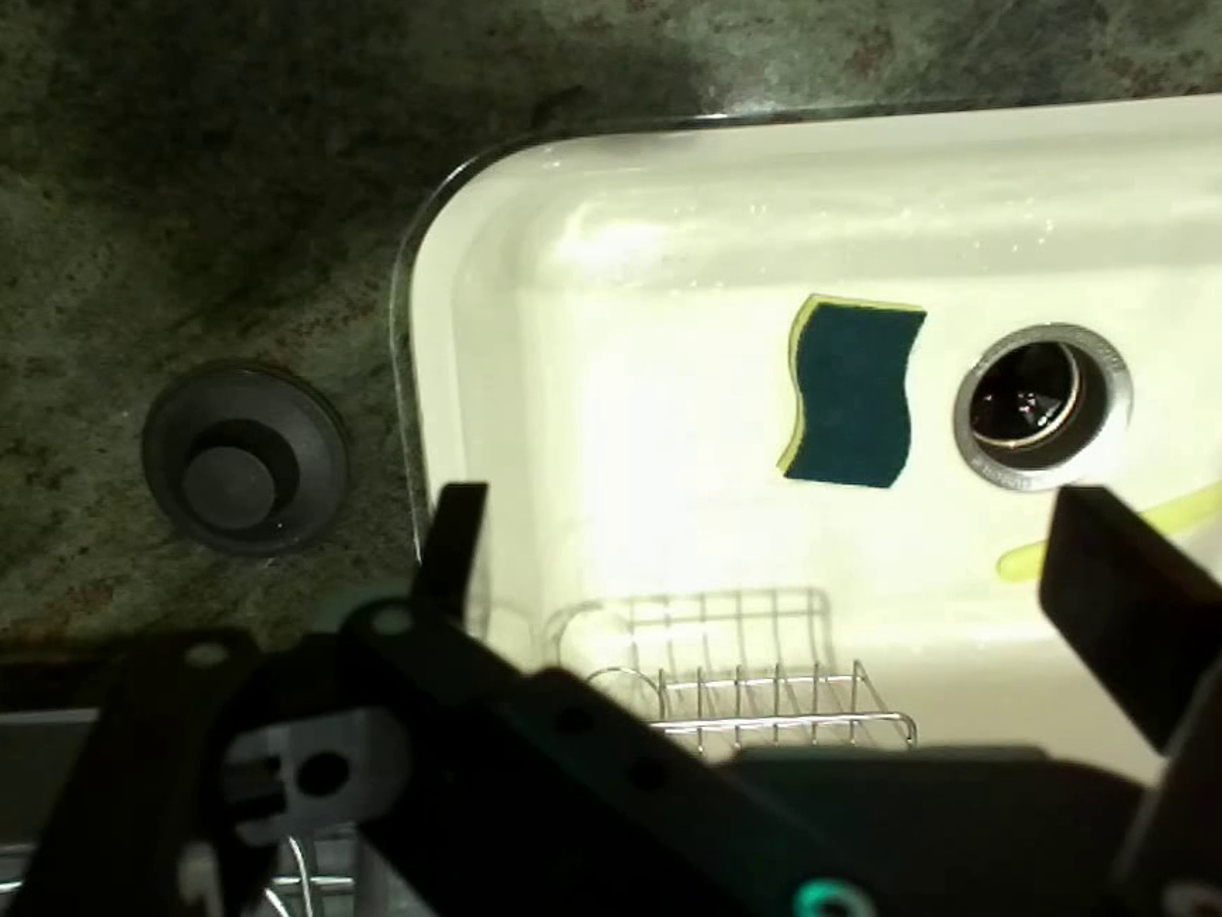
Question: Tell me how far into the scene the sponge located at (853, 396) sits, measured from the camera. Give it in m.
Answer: It's about 0.648 m away.

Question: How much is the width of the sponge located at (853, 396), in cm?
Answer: 7.1 cm wide.

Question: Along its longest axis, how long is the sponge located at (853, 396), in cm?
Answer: close to 12.0 cm

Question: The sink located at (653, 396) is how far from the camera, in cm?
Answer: Somewhere near 64.5 cm.

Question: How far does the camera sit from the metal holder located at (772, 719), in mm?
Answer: 684 mm from the camera.

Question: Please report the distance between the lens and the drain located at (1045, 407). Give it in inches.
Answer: The camera is 26.2 in from the drain located at (1045, 407).

